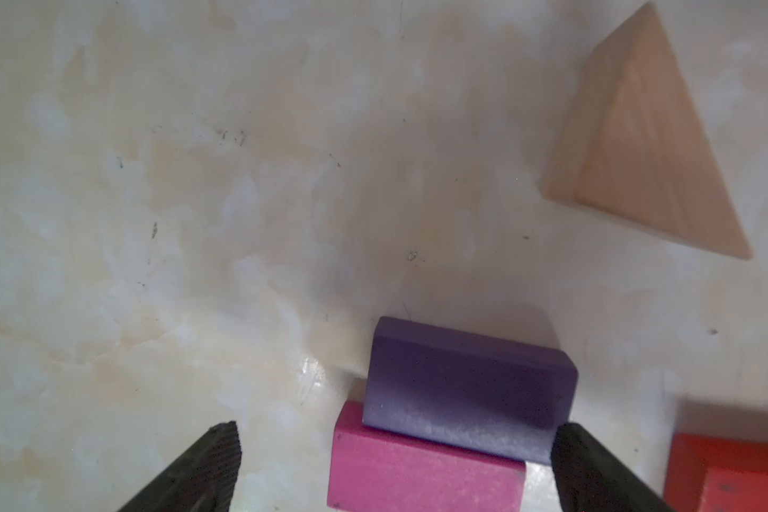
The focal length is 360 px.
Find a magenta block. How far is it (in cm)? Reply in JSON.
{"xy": [422, 486], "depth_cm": 11.3}
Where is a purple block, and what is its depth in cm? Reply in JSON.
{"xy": [467, 397], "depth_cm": 10.7}
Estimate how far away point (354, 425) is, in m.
0.114
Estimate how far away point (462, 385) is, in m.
0.106
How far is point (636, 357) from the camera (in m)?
0.113
